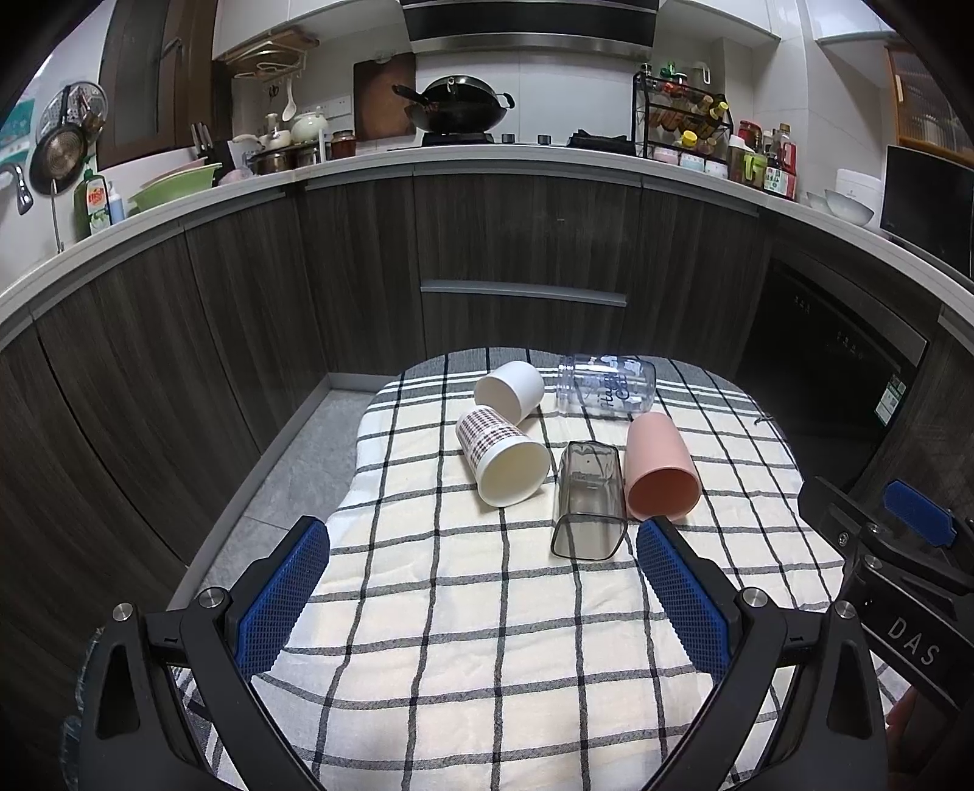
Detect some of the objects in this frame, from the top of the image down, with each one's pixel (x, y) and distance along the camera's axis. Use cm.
black wok: [470, 108]; 85.1 cm
clear plastic jar: [755, 164]; 71.2 cm
clear plastic jar: [602, 385]; 43.4 cm
white cup: [514, 389]; 40.9 cm
white cup: [508, 466]; 33.4 cm
pink cup: [662, 477]; 34.4 cm
gray transparent cup: [576, 546]; 31.9 cm

